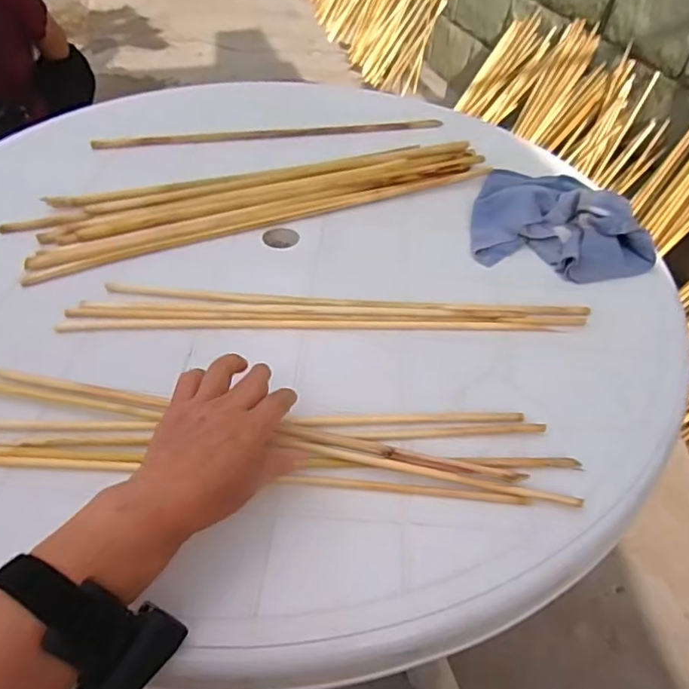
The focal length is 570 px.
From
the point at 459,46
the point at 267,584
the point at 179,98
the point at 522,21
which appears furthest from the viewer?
the point at 459,46

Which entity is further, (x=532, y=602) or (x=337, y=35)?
(x=337, y=35)

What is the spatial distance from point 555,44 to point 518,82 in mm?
140

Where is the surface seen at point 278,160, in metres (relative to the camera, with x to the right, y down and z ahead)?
(-0.086, -0.239, 0.755)

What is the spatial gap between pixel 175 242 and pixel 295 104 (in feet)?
1.42

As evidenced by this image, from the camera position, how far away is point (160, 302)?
56.0cm

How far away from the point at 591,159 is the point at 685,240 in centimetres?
36.9

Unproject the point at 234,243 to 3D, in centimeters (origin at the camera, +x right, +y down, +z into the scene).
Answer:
(-12.2, -11.2, 63.7)

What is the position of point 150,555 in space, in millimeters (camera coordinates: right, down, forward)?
(-111, 122, 325)

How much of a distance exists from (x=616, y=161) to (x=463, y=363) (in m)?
1.24

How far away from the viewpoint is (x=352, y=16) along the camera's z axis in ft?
8.34

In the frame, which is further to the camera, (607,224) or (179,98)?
(179,98)

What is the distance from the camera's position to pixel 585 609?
979 mm

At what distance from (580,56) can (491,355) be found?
140.4 centimetres

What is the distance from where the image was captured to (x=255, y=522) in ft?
1.35

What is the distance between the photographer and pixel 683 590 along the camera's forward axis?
3.328 feet

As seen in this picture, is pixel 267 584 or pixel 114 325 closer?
pixel 267 584

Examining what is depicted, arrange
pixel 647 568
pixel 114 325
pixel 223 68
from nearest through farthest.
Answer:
pixel 114 325 → pixel 647 568 → pixel 223 68

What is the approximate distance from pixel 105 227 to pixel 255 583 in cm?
42.5

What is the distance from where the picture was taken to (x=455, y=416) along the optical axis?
0.48m

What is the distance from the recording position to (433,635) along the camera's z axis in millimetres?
366

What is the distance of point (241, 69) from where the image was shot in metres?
2.40

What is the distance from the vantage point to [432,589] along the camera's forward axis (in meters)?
0.37
